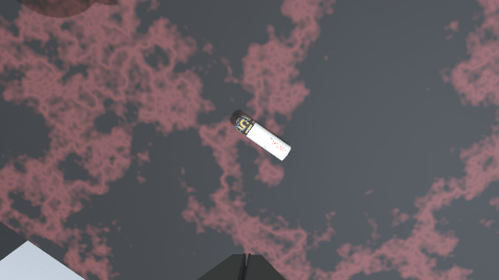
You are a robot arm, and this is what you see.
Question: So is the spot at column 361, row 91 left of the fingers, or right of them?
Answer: Right.

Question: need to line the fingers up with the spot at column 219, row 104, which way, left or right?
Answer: Left.

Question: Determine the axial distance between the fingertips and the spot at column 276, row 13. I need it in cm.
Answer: 26.3cm.

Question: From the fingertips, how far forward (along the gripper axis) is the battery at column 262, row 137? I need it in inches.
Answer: 9.7in.

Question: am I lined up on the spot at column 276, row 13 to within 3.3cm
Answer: Nope.

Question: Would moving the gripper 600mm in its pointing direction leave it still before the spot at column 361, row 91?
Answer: Nope.

